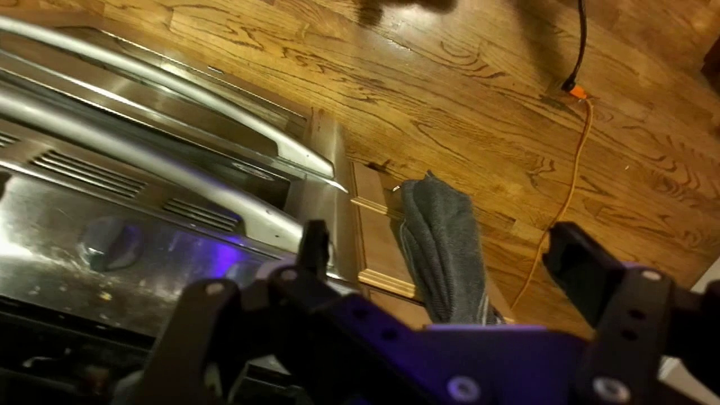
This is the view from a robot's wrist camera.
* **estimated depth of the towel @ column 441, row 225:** 76.7 cm
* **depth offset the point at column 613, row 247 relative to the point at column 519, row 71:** 26.2 cm
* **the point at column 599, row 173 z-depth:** 137.0 cm
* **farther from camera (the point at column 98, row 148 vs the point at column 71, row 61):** the point at column 71, row 61
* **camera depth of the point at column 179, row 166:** 44.9 cm
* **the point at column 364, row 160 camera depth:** 130.4 cm
